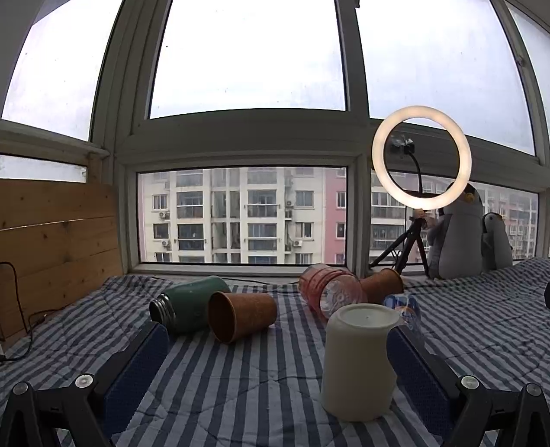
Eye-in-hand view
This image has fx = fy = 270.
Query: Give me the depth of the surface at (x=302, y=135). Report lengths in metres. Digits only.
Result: 0.681
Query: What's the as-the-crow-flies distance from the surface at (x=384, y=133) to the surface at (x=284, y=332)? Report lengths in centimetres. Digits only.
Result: 51.8
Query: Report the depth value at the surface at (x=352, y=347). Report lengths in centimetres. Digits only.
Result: 18.8
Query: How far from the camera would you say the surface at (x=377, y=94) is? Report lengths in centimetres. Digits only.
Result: 72.2
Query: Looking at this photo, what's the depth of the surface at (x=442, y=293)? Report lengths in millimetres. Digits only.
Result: 505
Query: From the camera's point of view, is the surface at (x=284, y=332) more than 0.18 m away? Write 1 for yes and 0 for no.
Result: 1
